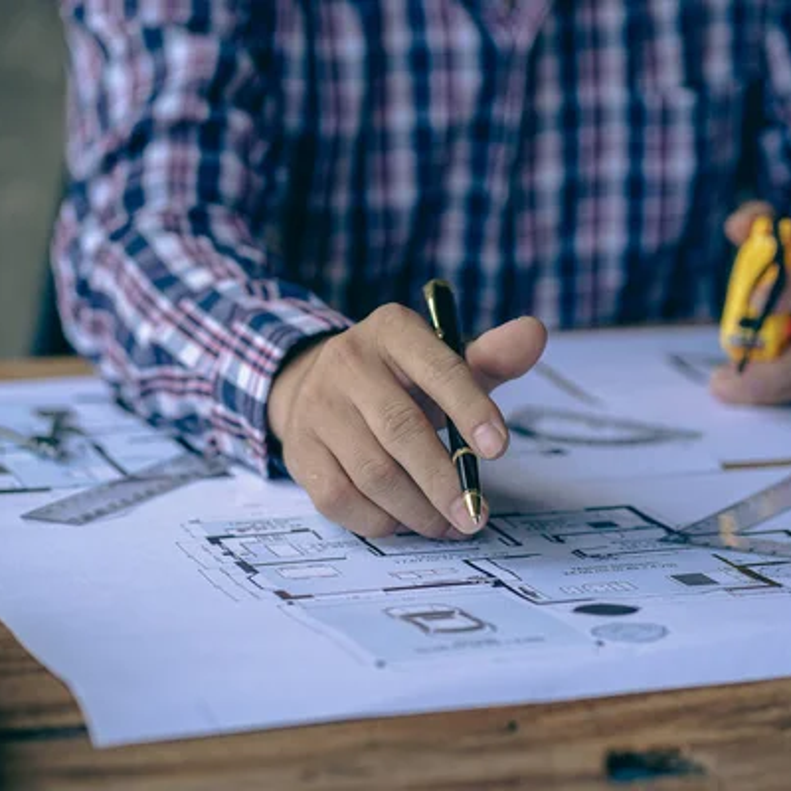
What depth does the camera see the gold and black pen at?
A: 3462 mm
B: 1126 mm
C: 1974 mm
B: 1126 mm
